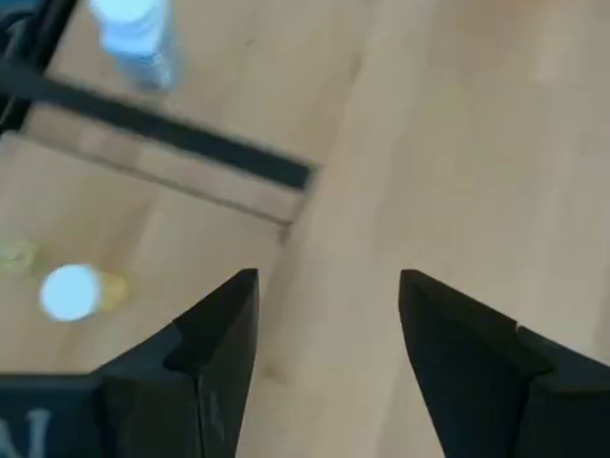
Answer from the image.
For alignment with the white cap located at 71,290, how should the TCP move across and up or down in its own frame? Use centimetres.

11.2 cm left and 4.5 cm down

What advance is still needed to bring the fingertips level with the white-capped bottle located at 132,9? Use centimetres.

18.1 cm

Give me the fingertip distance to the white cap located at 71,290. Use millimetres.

143 mm

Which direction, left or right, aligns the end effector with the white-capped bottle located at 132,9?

left

